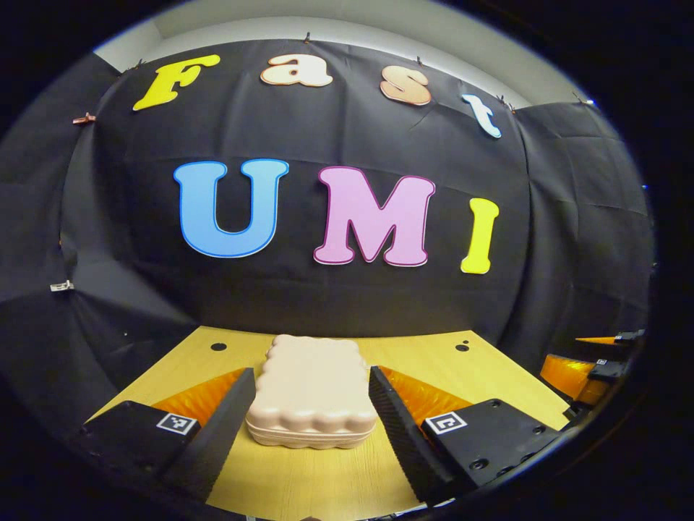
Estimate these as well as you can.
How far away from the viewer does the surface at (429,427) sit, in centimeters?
Around 7.5 centimeters

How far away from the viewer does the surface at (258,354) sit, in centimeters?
Around 59.5 centimeters

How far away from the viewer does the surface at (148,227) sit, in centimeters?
Around 49.9 centimeters

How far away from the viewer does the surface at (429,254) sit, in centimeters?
Around 70.2 centimeters

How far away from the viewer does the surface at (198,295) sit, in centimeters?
Around 60.3 centimeters

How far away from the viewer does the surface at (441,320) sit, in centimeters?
Around 78.1 centimeters

